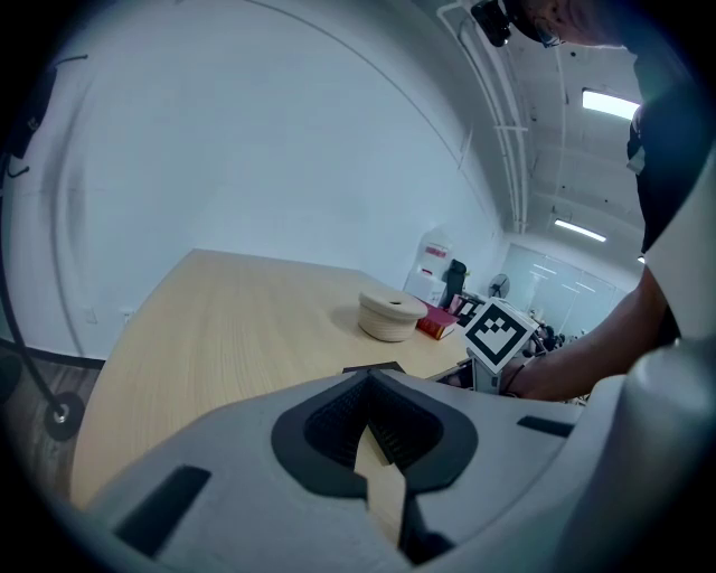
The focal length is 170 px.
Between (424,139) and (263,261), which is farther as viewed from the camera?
(424,139)

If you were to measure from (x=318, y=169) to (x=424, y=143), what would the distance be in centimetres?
96.7

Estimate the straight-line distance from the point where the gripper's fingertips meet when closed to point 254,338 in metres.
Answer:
0.257

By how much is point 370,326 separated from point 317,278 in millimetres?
424

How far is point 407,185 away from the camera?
3.792 ft

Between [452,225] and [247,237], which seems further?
[452,225]

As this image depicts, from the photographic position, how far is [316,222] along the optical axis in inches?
35.03

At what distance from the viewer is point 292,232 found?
835mm

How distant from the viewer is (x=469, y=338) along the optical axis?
6.83 inches

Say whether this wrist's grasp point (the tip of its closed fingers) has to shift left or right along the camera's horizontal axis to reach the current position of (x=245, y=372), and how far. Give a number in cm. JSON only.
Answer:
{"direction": "left", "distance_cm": 17.3}

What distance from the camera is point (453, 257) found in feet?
6.750

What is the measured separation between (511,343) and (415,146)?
4.873 feet

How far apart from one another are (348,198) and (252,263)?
65.1cm

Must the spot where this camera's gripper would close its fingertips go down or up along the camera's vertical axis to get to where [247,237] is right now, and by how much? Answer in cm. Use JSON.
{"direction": "up", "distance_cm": 29.1}

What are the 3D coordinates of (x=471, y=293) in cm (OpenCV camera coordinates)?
(173.5, 10.7, 239.8)

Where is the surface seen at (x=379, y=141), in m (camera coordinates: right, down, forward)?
(0.117, -0.934, 0.885)

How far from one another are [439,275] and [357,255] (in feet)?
2.893

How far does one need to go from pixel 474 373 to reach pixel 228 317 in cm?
41.8

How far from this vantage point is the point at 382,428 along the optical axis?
0.275 feet

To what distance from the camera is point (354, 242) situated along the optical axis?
3.578 feet

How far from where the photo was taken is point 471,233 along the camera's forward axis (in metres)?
2.143

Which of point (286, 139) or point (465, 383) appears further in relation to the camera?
point (286, 139)

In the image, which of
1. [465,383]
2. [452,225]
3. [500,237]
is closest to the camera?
[465,383]

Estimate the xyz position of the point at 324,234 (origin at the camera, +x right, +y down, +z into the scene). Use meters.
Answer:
(-0.213, -0.308, 0.952)

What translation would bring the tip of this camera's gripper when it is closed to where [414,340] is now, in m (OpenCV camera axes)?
(0.140, 0.097, 0.338)

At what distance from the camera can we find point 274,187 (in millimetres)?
688

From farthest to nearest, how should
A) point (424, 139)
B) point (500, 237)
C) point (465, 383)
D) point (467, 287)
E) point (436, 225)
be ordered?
point (500, 237)
point (467, 287)
point (436, 225)
point (424, 139)
point (465, 383)
